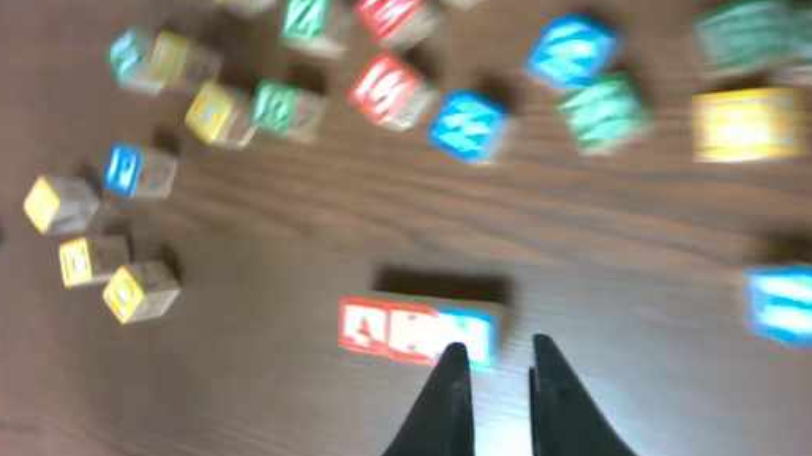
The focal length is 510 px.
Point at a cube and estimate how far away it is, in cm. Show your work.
Location: (144, 287)
Edge pixels: (135, 262), (147, 319)
Apparent span = √((147 - 135)² + (319 - 262)²) = 58 px
True span ≈ 4.2 cm
Depth = focal length · true span / apparent span = 510 · 4.2 / 58 = 36.9 cm
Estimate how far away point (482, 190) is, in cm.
30.5
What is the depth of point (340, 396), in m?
0.329
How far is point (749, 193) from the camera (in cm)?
25.9
